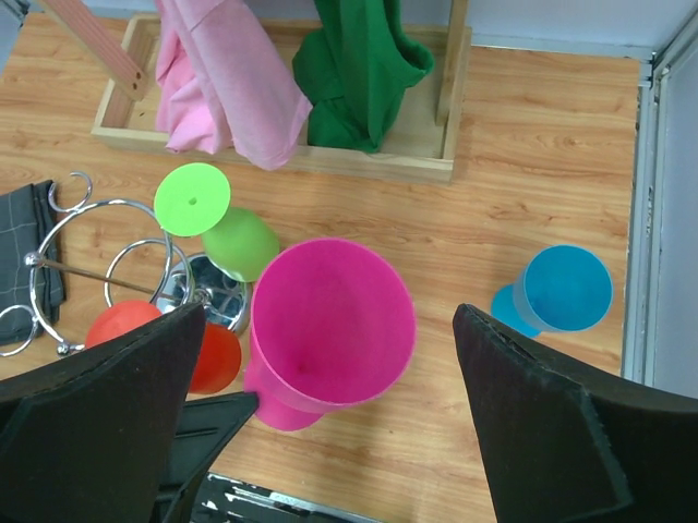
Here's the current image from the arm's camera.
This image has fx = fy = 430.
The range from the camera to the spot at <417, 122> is 65 cm.
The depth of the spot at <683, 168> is 59 cm.
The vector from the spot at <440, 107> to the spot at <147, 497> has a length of 59 cm.
